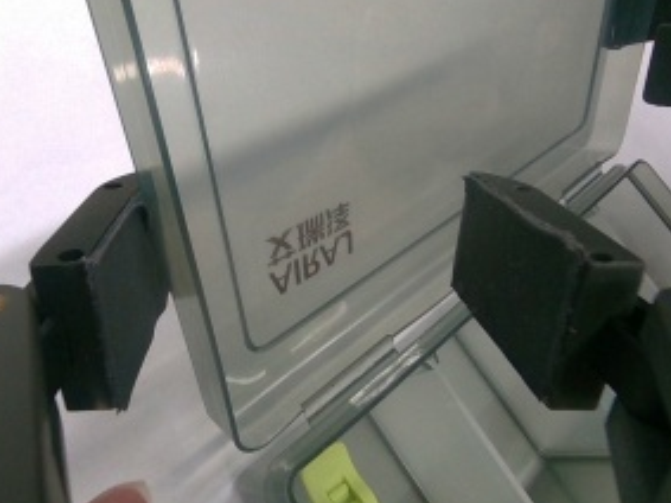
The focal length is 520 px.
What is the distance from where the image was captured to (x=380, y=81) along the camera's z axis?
11.9 centimetres

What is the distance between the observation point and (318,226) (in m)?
0.116

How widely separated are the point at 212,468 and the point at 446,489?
6.8 cm

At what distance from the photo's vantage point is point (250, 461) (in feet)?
0.465

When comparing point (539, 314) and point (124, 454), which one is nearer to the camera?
point (539, 314)

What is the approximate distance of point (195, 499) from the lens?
0.433ft

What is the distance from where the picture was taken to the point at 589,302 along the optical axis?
0.068m

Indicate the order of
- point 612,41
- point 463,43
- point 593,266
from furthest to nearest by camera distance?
point 612,41 > point 463,43 > point 593,266

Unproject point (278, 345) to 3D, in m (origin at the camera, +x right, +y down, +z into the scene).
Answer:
(-0.013, 0.021, 0.115)

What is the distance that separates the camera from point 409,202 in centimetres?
14.1

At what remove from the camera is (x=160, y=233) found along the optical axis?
94 millimetres

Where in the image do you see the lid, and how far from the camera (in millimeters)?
(371, 112), 120 millimeters

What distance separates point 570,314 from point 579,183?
14.5 cm

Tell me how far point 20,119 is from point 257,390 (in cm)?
11.3

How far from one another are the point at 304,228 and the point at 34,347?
0.210 feet

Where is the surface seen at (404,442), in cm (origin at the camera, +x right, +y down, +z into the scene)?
(2.0, 5.7, 15.6)

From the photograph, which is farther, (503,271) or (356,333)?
(356,333)

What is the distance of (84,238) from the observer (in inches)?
2.89
